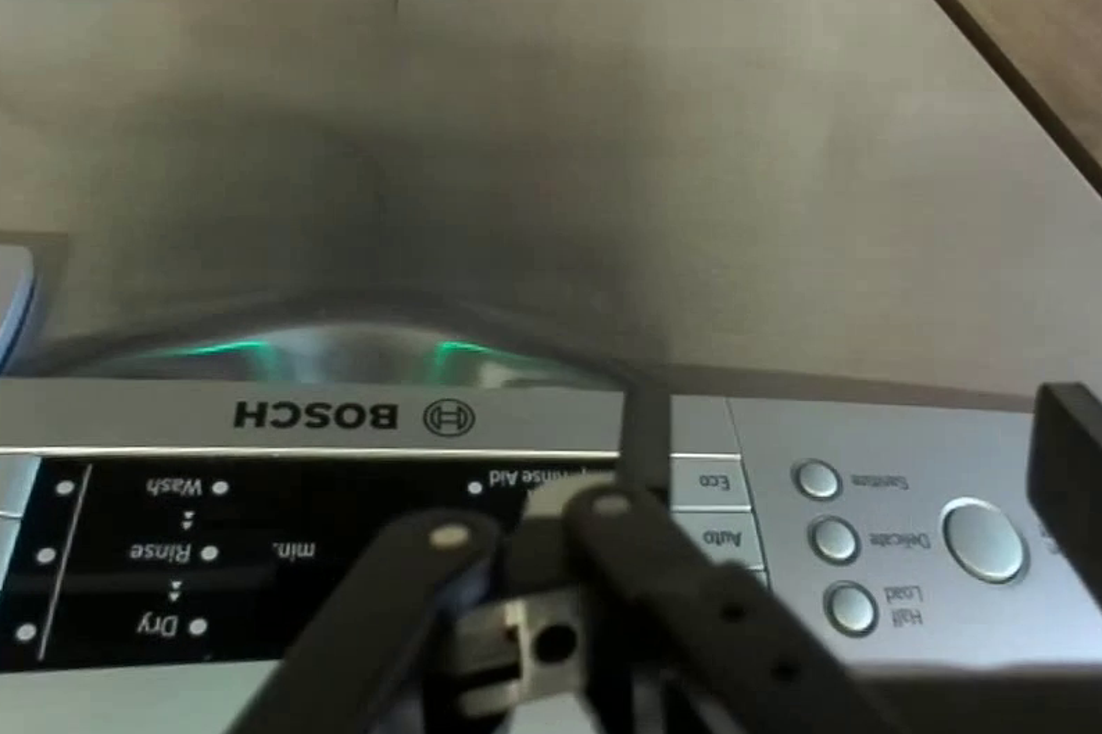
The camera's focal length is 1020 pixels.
How broad is the larger round button?
(A) 4.6 cm (B) 9.2 cm (C) 2.3 cm (D) 18.4 cm
Answer:
C
Which one is more distant from the lens: the black control strip or the larger round button?
(A) the black control strip (B) the larger round button
Answer:
B
